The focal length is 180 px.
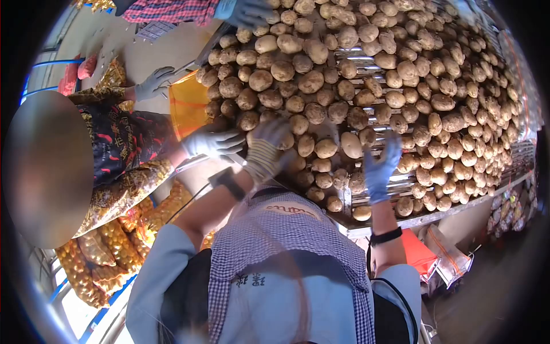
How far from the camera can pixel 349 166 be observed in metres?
0.505

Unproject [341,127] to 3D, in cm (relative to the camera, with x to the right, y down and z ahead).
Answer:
(16.9, -12.3, 46.7)

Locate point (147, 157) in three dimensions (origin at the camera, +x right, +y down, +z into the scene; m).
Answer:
(-0.511, -0.052, 0.531)

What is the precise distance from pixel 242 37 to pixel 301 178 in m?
0.461

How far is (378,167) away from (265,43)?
43.7cm

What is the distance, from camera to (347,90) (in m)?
0.403

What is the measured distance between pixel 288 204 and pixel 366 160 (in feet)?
0.680

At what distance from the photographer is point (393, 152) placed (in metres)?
0.349

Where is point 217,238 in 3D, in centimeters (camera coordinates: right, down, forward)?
(-8.7, 9.2, 21.7)

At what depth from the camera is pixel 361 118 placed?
16.03 inches

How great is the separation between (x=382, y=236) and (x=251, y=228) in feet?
1.043

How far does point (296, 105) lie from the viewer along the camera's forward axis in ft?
1.449

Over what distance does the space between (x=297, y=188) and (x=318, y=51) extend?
39.1 cm

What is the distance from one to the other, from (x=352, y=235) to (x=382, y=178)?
0.241m

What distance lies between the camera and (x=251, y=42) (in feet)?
1.521

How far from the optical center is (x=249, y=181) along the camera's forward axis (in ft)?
1.280

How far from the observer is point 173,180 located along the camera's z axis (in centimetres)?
143.1

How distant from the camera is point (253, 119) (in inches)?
18.36
